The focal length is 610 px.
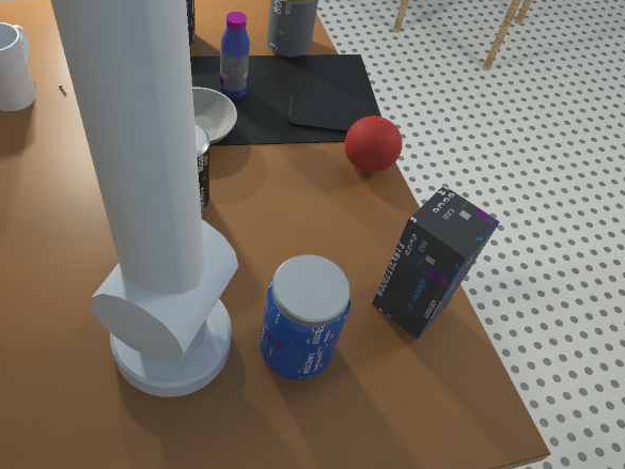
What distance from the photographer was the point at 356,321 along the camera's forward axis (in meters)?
0.779

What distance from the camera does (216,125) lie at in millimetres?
943

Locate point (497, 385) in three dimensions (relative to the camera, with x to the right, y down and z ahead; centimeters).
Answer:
(21.8, 17.9, 75.5)

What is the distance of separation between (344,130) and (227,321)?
400mm

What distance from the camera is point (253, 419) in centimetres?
68.4

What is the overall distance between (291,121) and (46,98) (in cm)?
39.3

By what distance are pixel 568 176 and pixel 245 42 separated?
1506 millimetres

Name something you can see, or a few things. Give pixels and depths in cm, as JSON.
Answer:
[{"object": "jar", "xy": [303, 316], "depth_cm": 60.9}, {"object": "bottle", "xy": [234, 57], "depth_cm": 92.7}, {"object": "mug", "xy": [3, 64], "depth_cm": 84.6}]

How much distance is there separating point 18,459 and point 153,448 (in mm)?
140

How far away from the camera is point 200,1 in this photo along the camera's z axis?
114.7 centimetres

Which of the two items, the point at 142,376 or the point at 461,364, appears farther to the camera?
the point at 461,364

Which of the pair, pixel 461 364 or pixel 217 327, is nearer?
pixel 217 327

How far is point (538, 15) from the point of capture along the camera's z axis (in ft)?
8.732

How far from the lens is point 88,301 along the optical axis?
738mm

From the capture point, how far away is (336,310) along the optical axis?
0.619 meters

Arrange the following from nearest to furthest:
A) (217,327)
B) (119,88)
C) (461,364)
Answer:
(119,88) → (217,327) → (461,364)

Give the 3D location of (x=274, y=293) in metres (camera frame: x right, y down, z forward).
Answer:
(-0.040, 0.060, 0.623)

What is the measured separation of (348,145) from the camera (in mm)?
899
